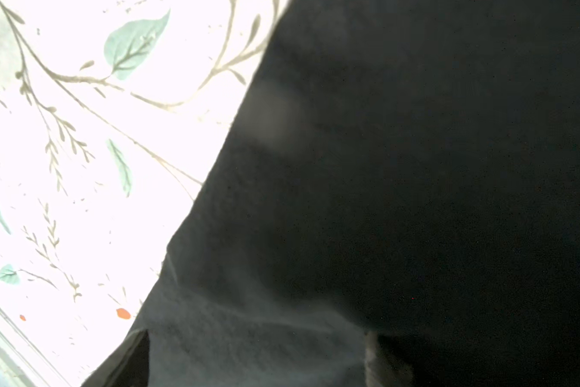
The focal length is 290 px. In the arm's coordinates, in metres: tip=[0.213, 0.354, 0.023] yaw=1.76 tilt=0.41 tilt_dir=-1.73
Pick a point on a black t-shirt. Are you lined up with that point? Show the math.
Black t-shirt: pixel (443, 195)
Going straight down, the gripper lands at: (265, 326)
Offset right in the picture ≈ 0.045 m
Offset up in the picture ≈ 0.053 m
Picture right, in the arm's axes = (cos(yaw), sin(yaw)) = (cos(1.76), sin(1.76)) = (-0.188, 0.982)
Picture up, in the arm's axes = (-sin(yaw), cos(yaw)) = (-0.982, -0.188)
Move = offset right × picture right + offset up × picture up = 0.045 × (-0.188, 0.982) + 0.053 × (-0.982, -0.188) = (-0.061, 0.034) m
New position = tip + move = (0.213, 0.354) + (-0.061, 0.034) = (0.152, 0.388) m
Length of the move = √((-0.061)² + 0.034²) = 0.070 m
Lined up (within 0.02 m)? 0.070 ≥ 0.02, so no
